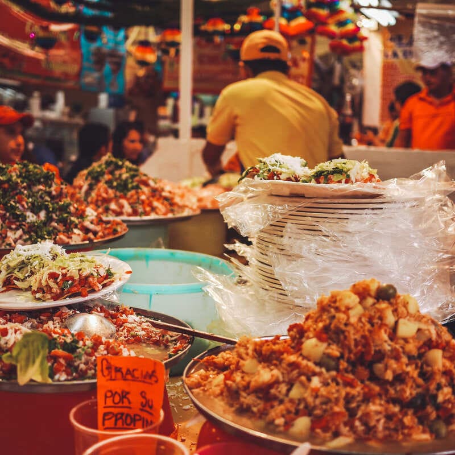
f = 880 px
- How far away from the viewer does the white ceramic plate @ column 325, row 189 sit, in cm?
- Maybe 161.7cm.
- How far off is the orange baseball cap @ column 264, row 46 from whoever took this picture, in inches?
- 112.8in.
